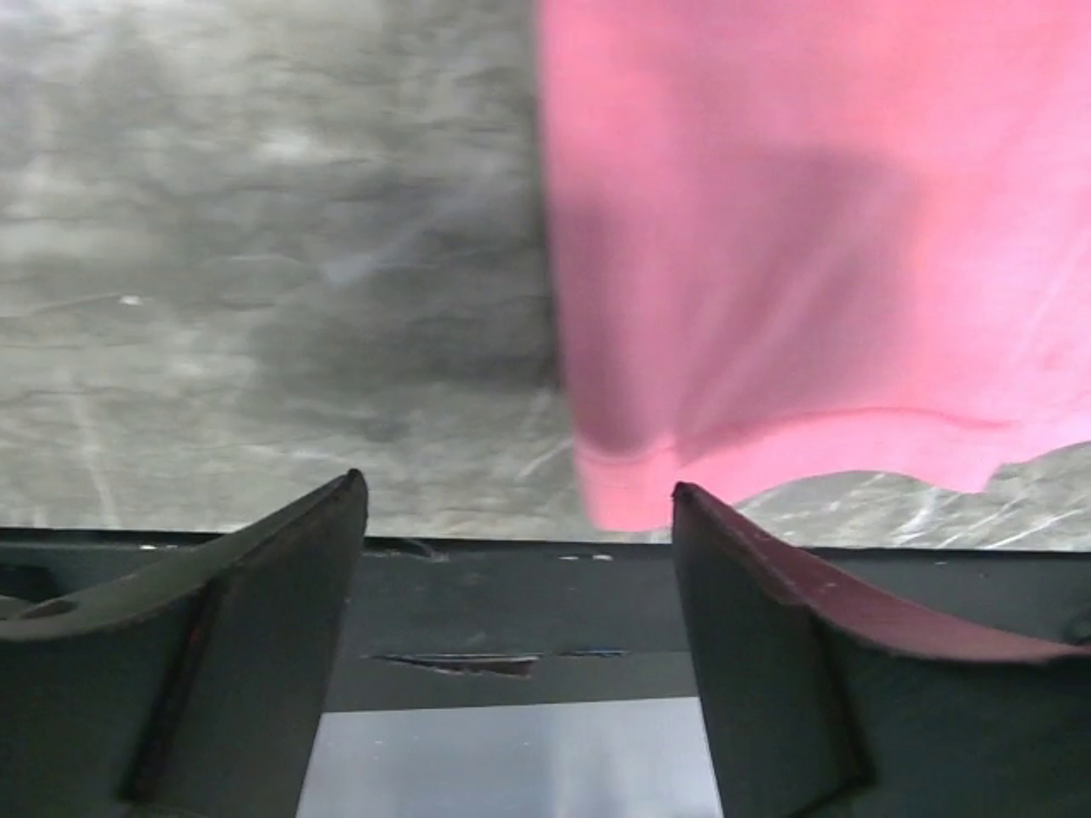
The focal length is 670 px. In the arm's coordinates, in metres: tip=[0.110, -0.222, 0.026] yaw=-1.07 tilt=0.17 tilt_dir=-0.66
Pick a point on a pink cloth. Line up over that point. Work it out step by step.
Pink cloth: at (820, 203)
Going straight down, the gripper lands at: (506, 425)
Gap right in the image ≈ 0.062 m
Gap up in the image ≈ 0.056 m
Image right, in the arm's axes = (cos(yaw), sin(yaw)) = (cos(-1.07), sin(-1.07)) = (0.480, -0.877)
Image up, in the arm's axes = (-sin(yaw), cos(yaw)) = (0.877, 0.480)
Move = gap right · image right + gap up · image up = 0.062 · (0.480, -0.877) + 0.056 · (0.877, 0.480) = (0.079, -0.027) m
Target = tip + move = (0.110, -0.222) + (0.079, -0.027) = (0.189, -0.249) m
Length of the move = √(0.079² + (-0.027)²) = 0.083 m
Lined up before the move (within 0.02 m)? 0.083 ≥ 0.02, so no
